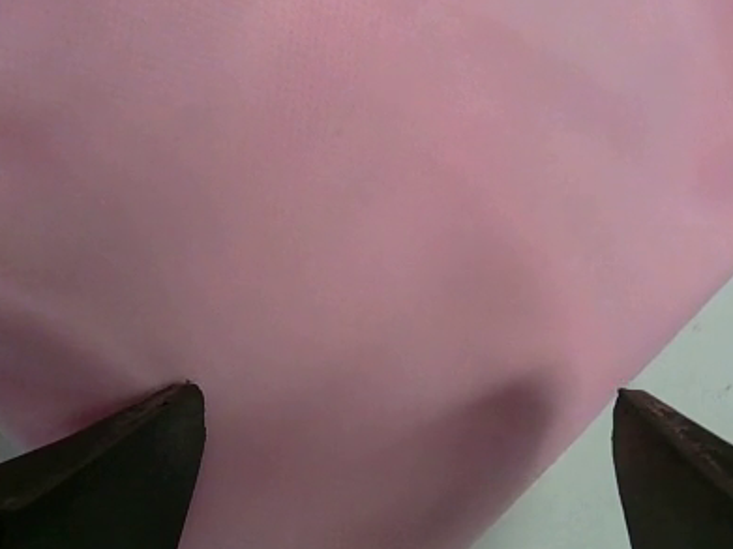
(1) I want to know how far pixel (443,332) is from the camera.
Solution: Roughly 18.2cm.
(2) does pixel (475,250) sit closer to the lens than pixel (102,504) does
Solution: No
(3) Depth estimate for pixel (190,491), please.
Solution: 14.6cm.
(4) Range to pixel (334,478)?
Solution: Its depth is about 17.2cm.
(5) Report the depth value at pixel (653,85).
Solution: That's 20.9cm.
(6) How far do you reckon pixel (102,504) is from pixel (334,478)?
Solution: 7.2cm or so.
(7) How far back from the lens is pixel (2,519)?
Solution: 8.5cm from the camera.
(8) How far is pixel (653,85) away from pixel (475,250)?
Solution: I get 7.7cm.
